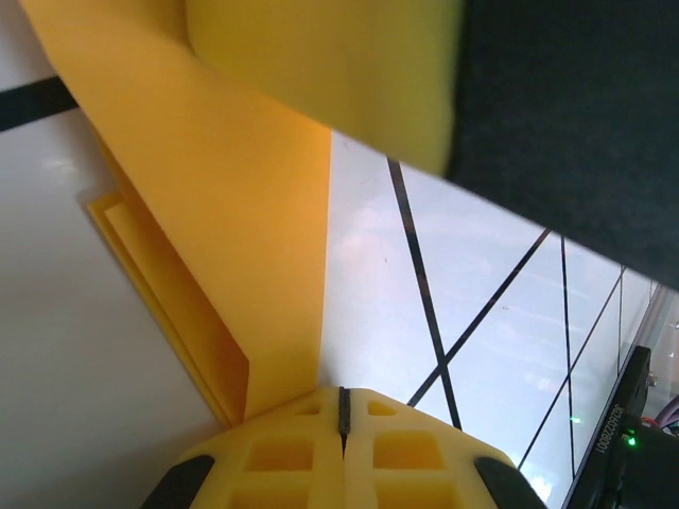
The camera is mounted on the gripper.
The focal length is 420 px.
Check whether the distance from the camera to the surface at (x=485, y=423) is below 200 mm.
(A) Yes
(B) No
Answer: (A) Yes
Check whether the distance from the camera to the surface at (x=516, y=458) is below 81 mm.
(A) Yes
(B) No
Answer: (B) No
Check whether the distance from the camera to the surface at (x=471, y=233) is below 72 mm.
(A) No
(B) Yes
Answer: (A) No
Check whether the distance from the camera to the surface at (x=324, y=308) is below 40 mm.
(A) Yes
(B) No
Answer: (B) No
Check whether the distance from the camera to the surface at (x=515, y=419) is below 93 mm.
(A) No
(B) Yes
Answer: (A) No
